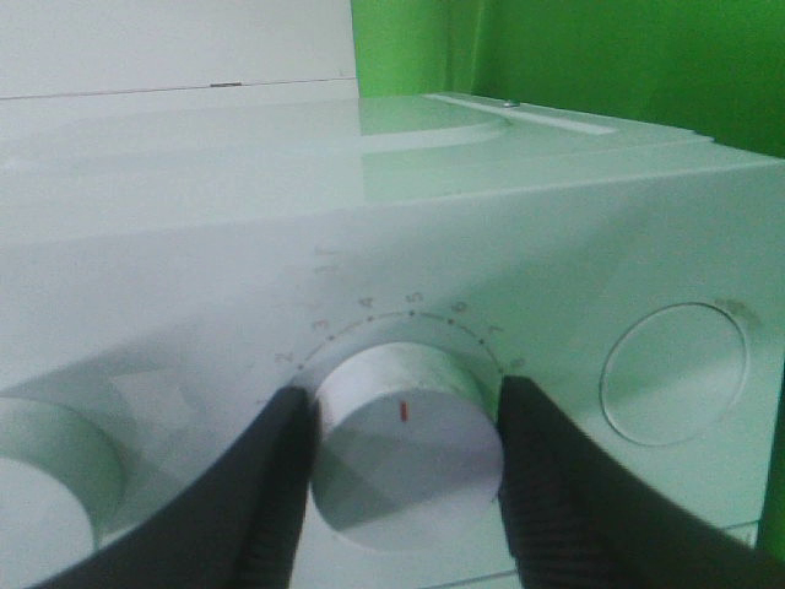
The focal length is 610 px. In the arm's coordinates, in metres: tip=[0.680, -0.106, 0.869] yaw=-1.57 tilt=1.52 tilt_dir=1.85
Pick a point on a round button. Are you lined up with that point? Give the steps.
Round button: at (672, 376)
Where the gripper would land if lowered vertically: (393, 431)
Gap right in the image ~ -0.009 m, ignoring height (the point only appears right of the landing spot because of the viewpoint)
Gap up in the image ~ 0.003 m
Image right, in the arm's axes = (cos(yaw), sin(yaw)) = (cos(-1.57), sin(-1.57)) = (0.001, -1.000)
Image up, in the arm's axes = (-sin(yaw), cos(yaw)) = (1.000, 0.001)
Move = gap right * image right + gap up * image up = -0.009 * (0.001, -1.000) + 0.003 * (1.000, 0.001) = (0.003, 0.009) m
New position = tip + move = (0.680, -0.106) + (0.003, 0.009) = (0.683, -0.097) m
Distance to move = sqrt(0.003**2 + 0.009**2) = 0.009 m
Lined up (within 0.02 m)? 0.009 < 0.02, so yes
